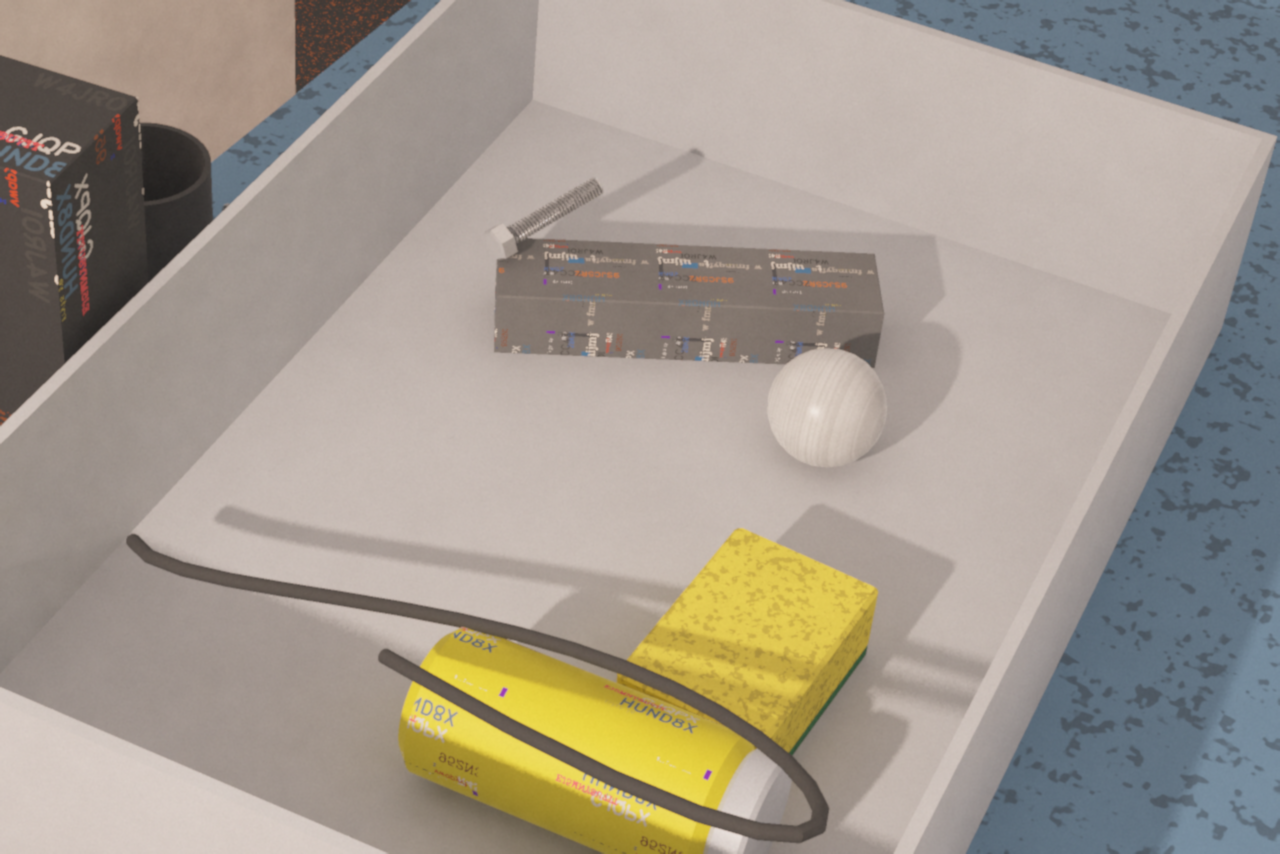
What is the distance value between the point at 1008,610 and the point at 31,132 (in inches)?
18.61

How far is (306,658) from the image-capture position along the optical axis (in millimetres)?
1127

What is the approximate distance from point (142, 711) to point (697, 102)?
488mm

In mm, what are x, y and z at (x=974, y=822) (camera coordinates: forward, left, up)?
(1071, -136, -161)

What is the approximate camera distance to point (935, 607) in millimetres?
1181

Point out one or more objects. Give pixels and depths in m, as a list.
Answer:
- jar (594,730): 1.026 m

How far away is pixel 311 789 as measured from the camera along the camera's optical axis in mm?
1073

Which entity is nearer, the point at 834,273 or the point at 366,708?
the point at 366,708

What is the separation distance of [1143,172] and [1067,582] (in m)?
0.31

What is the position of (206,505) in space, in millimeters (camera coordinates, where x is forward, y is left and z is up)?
(1193, 196, -36)

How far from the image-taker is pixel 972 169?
1.36 m

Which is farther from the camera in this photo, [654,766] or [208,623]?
[208,623]

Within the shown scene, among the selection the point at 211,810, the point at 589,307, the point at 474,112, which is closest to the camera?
the point at 211,810

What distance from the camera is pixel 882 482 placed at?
48.88 inches

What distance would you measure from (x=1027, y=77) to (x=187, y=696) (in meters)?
0.52

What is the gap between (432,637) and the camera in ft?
3.75

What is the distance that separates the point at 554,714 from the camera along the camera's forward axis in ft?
3.38

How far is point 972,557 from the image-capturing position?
120.8 cm
